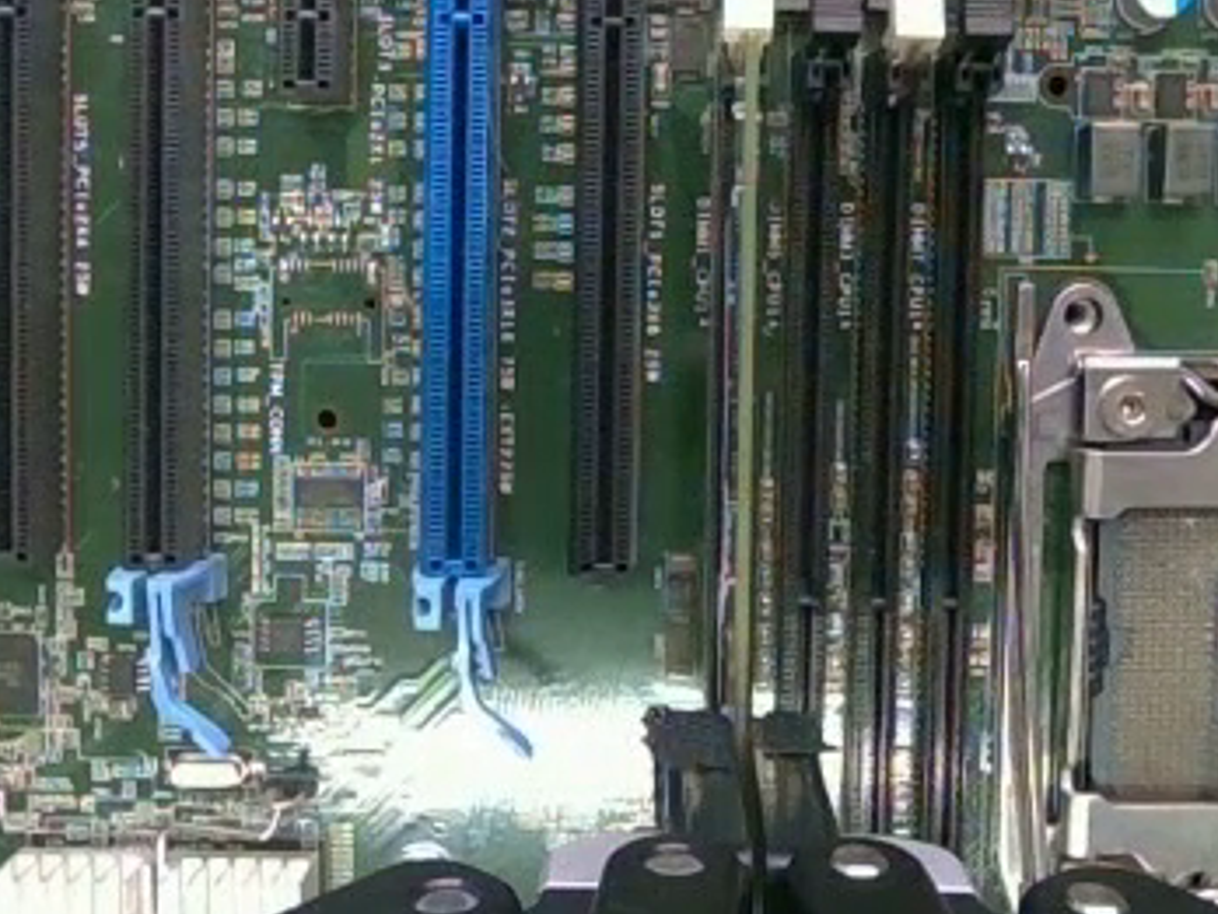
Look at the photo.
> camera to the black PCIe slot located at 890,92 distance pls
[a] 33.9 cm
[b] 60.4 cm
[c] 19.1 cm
[c]
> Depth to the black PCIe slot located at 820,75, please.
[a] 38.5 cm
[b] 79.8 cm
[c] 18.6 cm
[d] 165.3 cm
[c]
